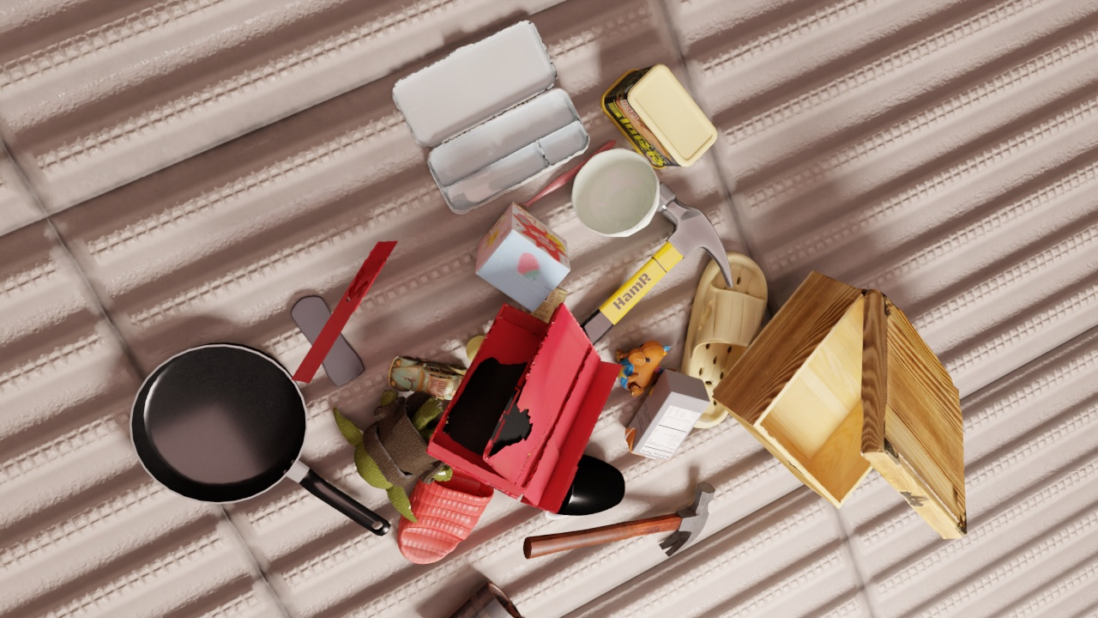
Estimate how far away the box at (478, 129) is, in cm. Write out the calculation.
Edges: (416, 142), (556, 70)
Physical size ≈ 20.0 cm
Apparent size = √((556 − 416)² + (142 − 70)²) = 157 px
Focal length ≈ 790 px
Depth = focal length × physical size ÷ apparent size = 790 × 20.0 ÷ 157 = 100.6 cm
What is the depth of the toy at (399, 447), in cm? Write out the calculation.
Edges: (414, 392), (414, 522)
Physical size ≈ 16.6 cm
Apparent size = 522 − 392 = 130 px
Depth = focal length × physical size ÷ apparent size = 790 × 16.6 ÷ 130 = 100.9 cm
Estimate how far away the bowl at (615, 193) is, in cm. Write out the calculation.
Edges: (615, 148), (615, 237)
Physical size ≈ 11.8 cm
Apparent size = 237 − 148 = 89 px
Depth = focal length × physical size ÷ apparent size = 790 × 11.8 ÷ 89 = 104.7 cm
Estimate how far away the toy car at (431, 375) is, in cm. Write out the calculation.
Edges: (388, 370), (459, 384)
Physical size ≈ 9.5 cm
Apparent size = √((459 − 388)² + (384 − 370)²) = 72 px
Depth = focal length × physical size ÷ apparent size = 790 × 9.5 ÷ 72 = 104.2 cm
